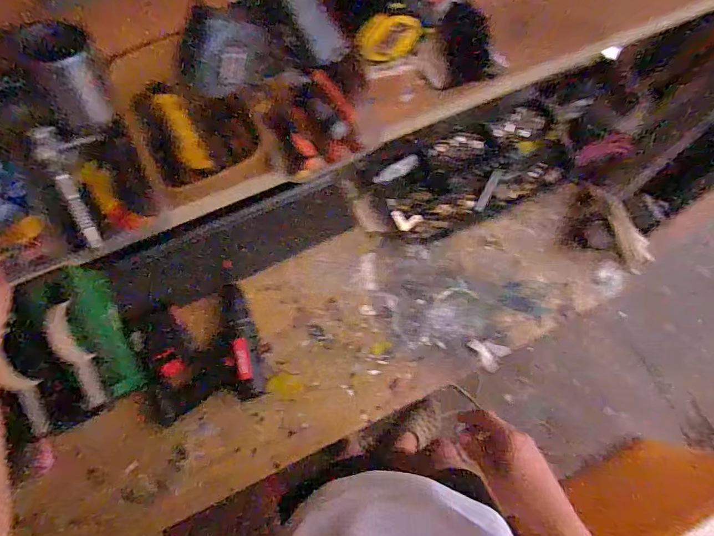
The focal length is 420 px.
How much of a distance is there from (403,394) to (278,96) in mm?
494

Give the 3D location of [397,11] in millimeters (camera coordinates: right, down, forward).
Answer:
(31, -200, 327)

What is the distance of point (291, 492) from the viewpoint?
65.4 cm

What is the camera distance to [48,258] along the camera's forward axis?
0.550m

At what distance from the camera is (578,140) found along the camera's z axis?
772 mm

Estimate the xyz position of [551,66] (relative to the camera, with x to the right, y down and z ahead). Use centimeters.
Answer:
(33.9, -35.2, 72.9)

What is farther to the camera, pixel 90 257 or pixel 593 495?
pixel 593 495

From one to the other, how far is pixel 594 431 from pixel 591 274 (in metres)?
0.972

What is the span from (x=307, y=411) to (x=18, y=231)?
0.467 m

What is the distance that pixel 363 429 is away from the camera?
2.210 ft

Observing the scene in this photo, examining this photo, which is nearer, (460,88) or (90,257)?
(90,257)

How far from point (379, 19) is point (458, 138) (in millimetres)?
447

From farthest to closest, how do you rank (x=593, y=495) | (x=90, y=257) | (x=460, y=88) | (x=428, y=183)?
(x=593, y=495) > (x=428, y=183) > (x=460, y=88) > (x=90, y=257)

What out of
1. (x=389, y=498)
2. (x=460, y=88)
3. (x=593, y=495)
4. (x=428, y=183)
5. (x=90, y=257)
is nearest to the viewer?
(x=389, y=498)

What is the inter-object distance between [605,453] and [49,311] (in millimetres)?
1476

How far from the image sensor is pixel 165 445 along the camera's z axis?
641 mm

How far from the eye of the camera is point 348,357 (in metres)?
0.695

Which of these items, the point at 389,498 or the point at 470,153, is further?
the point at 470,153

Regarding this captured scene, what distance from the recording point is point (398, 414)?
2.244 ft

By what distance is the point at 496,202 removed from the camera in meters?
0.750

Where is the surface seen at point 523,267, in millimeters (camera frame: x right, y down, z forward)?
(296, -1, 744)

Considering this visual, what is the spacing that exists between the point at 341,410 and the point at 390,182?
1.288 ft

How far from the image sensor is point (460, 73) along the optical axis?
64.5cm
